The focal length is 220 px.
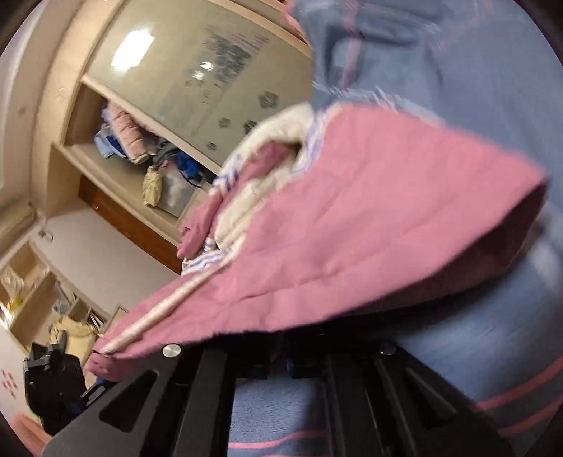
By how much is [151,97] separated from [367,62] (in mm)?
1110

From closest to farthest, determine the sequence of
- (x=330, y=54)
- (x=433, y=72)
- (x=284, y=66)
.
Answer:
(x=433, y=72)
(x=330, y=54)
(x=284, y=66)

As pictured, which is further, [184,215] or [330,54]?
[184,215]

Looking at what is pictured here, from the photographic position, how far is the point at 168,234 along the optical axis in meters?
1.374

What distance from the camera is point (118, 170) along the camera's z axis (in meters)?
1.325

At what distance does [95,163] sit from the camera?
118.0 centimetres

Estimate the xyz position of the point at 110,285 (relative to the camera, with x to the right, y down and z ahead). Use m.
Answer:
(-1.685, 0.556, 1.658)

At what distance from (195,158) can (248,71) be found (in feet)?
1.765

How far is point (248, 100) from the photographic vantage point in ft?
3.114

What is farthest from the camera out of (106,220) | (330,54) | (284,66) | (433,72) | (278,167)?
(106,220)

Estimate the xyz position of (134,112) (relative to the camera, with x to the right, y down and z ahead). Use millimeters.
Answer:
(-848, -676, 942)

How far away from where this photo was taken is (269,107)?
967 mm

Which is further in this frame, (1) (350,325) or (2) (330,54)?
(2) (330,54)

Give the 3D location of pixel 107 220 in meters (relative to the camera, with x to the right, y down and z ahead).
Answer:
(-2.015, -0.108, 1.983)

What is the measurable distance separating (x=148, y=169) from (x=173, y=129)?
43.2 cm

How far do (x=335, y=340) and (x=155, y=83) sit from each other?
1359 mm

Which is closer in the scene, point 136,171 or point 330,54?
point 330,54

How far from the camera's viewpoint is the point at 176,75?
0.865 m

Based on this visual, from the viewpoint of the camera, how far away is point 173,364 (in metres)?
0.057

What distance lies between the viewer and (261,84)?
0.909 meters

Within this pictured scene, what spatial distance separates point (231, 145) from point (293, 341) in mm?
1127

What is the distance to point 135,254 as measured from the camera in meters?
2.077

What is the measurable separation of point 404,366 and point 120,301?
7.700 ft
